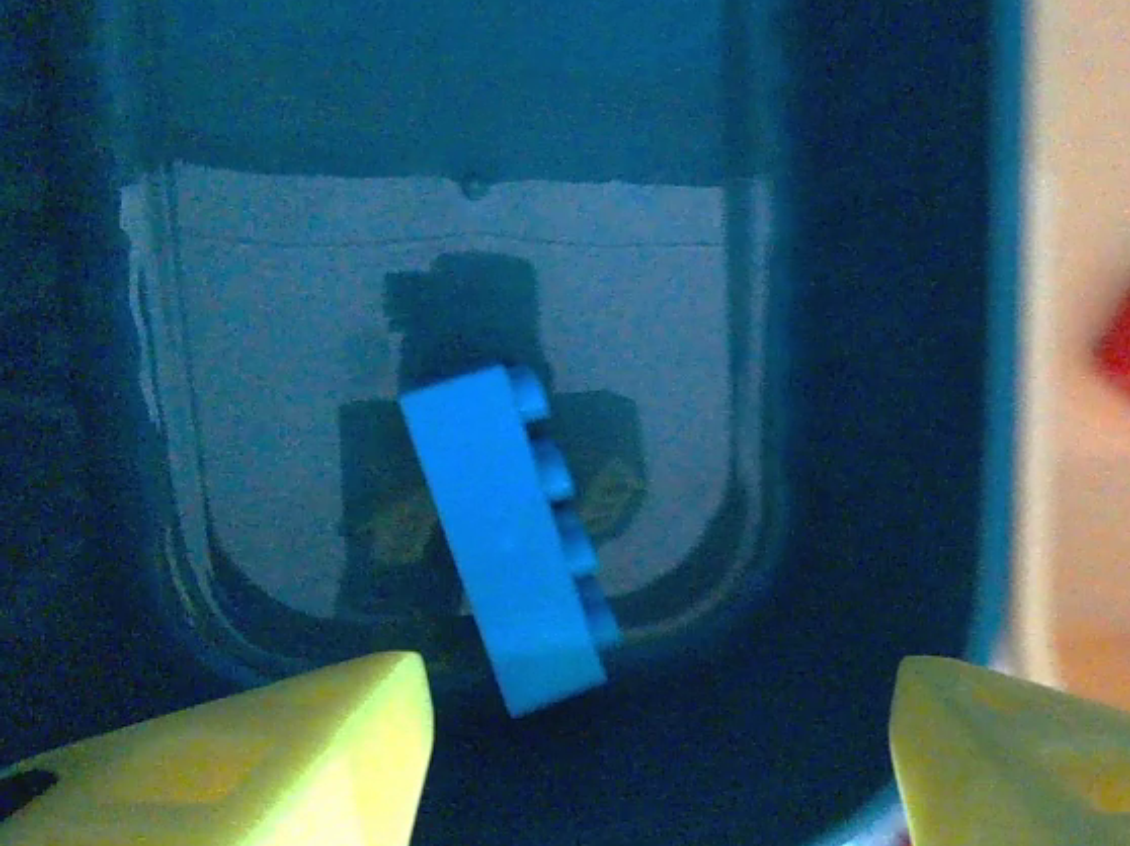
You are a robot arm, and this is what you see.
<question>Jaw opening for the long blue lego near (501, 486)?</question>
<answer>about 2.4 cm</answer>
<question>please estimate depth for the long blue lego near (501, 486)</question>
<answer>about 14.2 cm</answer>
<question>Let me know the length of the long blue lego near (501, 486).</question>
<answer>about 6.3 cm</answer>
